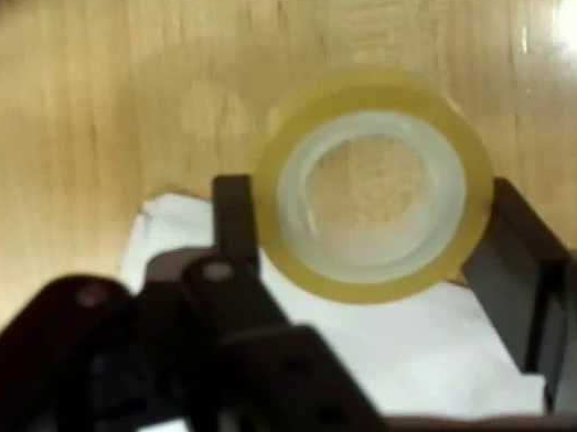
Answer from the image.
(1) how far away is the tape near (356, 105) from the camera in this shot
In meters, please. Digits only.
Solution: 0.158
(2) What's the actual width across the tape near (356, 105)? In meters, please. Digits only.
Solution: 0.047
